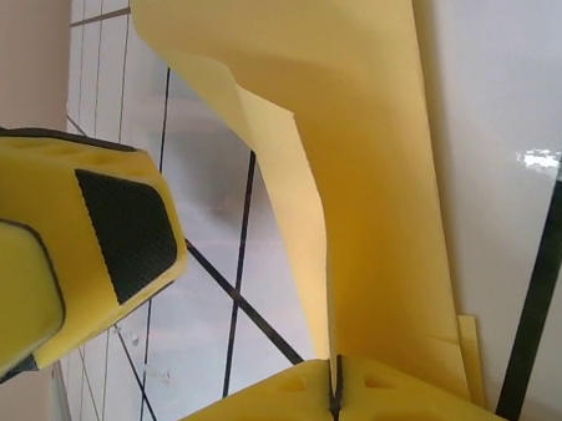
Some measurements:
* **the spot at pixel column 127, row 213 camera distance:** 99 mm
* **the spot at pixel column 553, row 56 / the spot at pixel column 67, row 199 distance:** 93 mm
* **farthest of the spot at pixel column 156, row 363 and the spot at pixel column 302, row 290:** the spot at pixel column 156, row 363
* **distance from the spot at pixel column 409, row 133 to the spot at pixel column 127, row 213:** 56 mm
